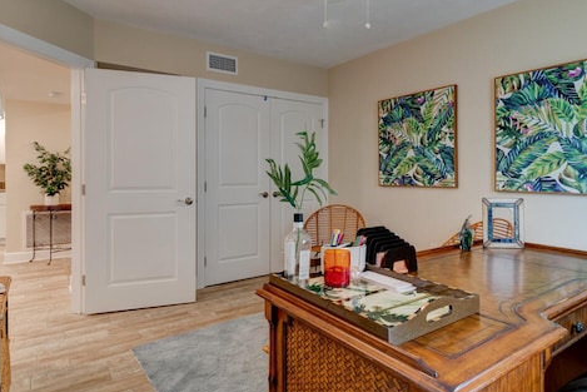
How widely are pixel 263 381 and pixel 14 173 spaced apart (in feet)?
17.3

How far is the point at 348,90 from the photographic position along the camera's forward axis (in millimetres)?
4241

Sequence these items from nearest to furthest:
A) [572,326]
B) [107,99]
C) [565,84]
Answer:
[572,326], [565,84], [107,99]

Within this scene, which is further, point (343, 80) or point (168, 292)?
point (343, 80)

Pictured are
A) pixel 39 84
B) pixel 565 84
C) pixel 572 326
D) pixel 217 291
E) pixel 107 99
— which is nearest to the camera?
pixel 572 326

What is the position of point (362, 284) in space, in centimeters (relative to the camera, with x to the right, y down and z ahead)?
(22, 28, 116)

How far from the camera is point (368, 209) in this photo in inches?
158

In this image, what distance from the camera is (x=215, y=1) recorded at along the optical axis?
9.29 feet

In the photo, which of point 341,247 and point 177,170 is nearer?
point 341,247

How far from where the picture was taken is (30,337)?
2.81 m

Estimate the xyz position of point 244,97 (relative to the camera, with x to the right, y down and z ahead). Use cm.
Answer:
(-52, -107, 400)

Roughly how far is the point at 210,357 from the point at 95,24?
285cm

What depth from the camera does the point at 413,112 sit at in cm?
344

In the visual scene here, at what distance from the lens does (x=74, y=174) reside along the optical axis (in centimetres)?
315

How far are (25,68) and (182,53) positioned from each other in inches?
75.2

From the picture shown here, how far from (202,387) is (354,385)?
1452mm

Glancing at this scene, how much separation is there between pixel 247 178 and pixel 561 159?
9.47ft

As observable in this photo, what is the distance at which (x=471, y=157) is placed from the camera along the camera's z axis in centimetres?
301

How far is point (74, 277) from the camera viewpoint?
10.6 ft

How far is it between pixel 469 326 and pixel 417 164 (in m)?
2.69

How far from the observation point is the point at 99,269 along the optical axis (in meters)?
3.19

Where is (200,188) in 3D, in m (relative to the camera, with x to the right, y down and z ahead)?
(-0.93, -0.08, 3.83)

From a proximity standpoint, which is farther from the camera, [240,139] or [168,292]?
[240,139]
